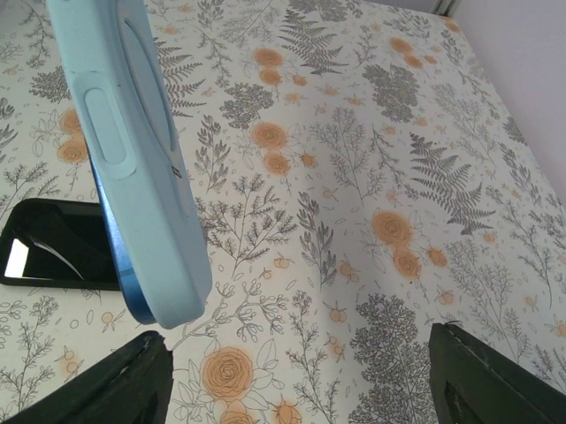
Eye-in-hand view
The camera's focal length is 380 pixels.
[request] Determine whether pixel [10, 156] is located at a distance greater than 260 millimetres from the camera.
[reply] yes
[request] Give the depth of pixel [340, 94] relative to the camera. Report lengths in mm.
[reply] 508
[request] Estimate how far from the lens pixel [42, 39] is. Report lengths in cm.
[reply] 44.7
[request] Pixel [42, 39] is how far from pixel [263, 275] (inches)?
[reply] 15.1
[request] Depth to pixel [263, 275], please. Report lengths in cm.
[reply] 34.2
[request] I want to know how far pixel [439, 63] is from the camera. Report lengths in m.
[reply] 0.606
